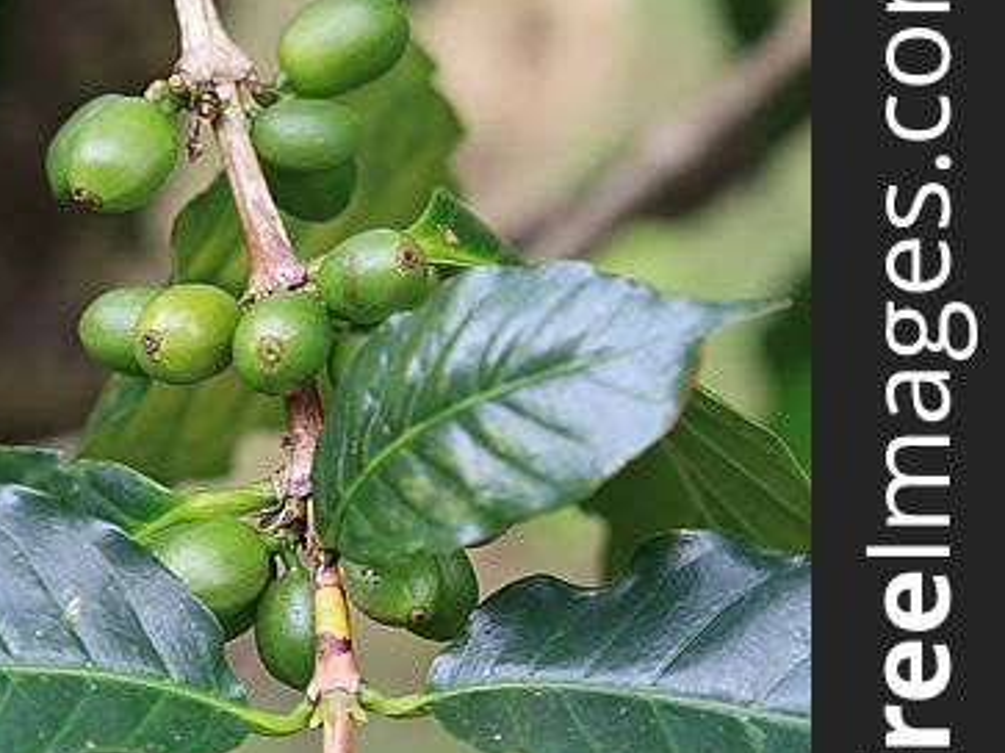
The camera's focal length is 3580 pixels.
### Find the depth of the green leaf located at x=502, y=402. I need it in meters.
~0.36m.

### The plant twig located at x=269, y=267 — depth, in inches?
~16in.

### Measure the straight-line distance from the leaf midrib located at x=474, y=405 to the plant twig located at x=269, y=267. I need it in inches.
~2in.

